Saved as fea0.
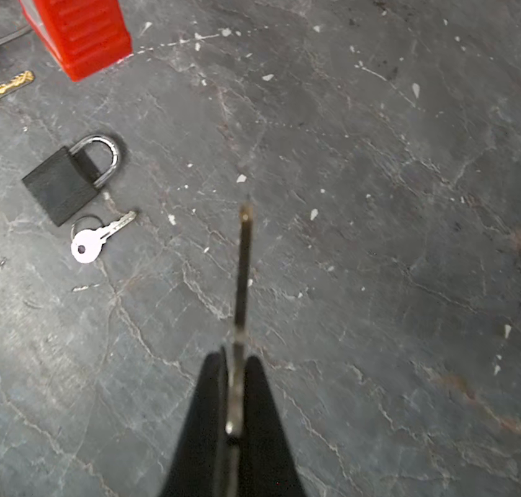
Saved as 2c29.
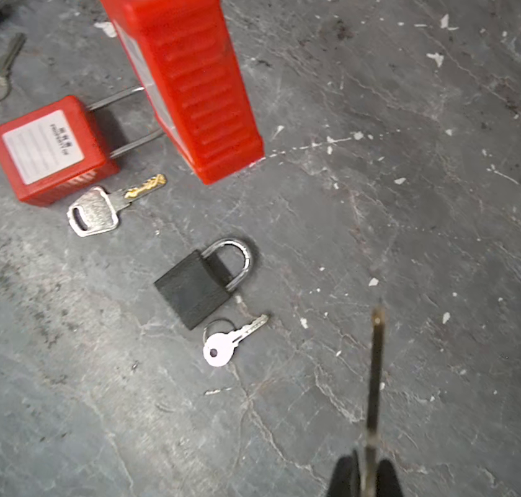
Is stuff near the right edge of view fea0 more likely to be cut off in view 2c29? Yes.
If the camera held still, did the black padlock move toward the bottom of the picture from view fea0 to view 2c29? Yes.
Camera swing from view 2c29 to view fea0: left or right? Right.
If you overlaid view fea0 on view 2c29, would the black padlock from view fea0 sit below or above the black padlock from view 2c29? Above.
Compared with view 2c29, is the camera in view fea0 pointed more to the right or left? Right.
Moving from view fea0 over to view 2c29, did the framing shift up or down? Up.
